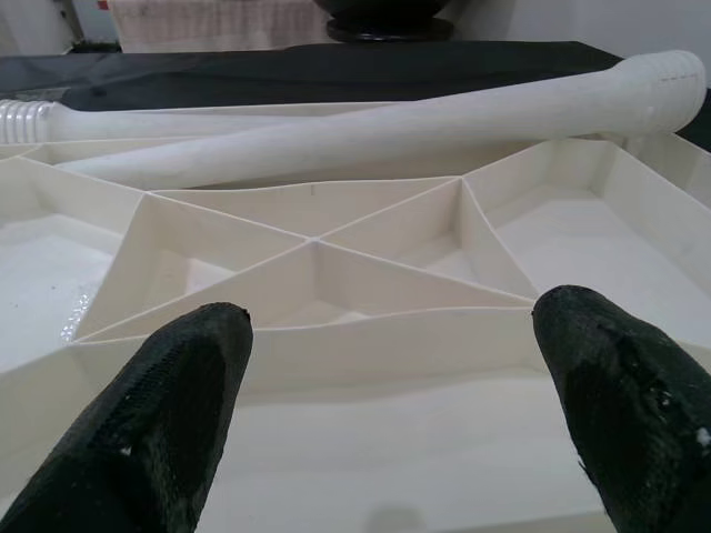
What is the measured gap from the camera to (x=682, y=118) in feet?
0.907

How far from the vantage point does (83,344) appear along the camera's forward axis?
0.153 meters

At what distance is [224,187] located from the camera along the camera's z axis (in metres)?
0.287

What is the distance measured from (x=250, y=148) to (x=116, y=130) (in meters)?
0.098

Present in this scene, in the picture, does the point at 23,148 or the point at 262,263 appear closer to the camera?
the point at 262,263

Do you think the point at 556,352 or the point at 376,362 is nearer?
the point at 556,352

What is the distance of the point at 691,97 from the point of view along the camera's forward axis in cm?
27.0

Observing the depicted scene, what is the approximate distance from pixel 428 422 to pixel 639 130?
23.8 cm

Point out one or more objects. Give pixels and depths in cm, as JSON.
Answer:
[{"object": "crossing ribs", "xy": [316, 239], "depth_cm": 20.2}]

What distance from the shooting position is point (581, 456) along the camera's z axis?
0.268ft

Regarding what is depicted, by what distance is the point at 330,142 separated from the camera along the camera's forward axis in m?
0.277

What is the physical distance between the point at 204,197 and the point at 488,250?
14.9 cm

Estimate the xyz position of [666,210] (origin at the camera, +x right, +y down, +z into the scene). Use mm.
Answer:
(174, -31, 256)

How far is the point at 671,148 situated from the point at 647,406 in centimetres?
29.0

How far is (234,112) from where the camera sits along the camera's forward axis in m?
0.329

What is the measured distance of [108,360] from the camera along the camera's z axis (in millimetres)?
156

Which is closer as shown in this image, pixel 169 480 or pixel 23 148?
pixel 169 480

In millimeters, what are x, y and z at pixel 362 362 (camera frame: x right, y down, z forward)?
(3, 36, 171)
